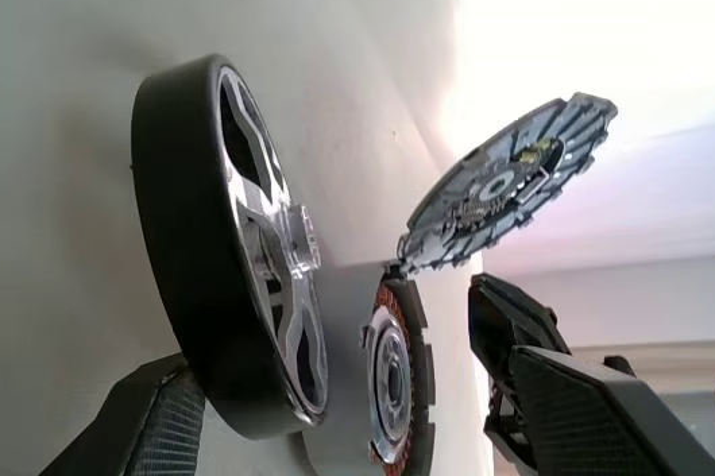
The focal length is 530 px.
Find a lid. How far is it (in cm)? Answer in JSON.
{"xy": [493, 192], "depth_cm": 20.2}
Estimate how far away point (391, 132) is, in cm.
33.4
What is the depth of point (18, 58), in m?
0.097
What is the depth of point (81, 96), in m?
0.109
